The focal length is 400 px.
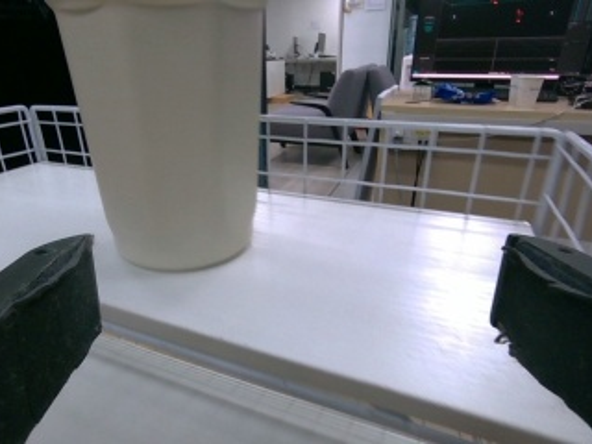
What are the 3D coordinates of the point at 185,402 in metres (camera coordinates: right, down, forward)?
(-0.100, 0.163, 0.356)

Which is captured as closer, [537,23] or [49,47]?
[49,47]

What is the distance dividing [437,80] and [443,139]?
39.3 cm

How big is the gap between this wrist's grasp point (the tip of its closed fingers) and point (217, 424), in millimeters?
286

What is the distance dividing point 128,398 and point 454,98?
1.482 metres

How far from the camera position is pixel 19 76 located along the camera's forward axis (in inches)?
41.65

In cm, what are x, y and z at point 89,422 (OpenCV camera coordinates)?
(-17.7, 17.3, 32.9)

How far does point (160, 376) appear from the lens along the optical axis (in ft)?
1.249

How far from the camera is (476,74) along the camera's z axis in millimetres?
1704

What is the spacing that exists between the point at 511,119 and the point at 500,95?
26.4cm

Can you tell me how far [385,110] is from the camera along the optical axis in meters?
1.488

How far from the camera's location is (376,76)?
197.6cm

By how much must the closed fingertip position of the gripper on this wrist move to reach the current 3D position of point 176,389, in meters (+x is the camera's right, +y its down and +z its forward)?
(-0.111, 0.151, 0.255)

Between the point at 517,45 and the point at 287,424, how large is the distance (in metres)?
1.819

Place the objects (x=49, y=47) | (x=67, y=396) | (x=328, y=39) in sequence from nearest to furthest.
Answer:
(x=67, y=396) < (x=49, y=47) < (x=328, y=39)

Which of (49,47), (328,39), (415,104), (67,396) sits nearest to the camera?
(67,396)

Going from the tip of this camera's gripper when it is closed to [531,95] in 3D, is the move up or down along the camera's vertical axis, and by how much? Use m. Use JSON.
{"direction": "up", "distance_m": 0.438}

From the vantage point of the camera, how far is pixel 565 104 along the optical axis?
1.460 meters

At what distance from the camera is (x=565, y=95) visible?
162.1cm

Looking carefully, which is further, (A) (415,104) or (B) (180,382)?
(A) (415,104)

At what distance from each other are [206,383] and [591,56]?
6.237 ft

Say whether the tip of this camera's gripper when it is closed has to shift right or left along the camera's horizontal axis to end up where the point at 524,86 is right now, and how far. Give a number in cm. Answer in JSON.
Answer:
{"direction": "right", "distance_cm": 77.8}

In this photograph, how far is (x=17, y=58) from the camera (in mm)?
1043

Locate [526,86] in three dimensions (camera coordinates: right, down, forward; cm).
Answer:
(78.2, -46.5, 144.1)

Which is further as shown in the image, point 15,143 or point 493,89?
point 493,89

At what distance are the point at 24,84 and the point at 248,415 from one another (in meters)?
1.178

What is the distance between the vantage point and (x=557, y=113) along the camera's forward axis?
4.346 ft
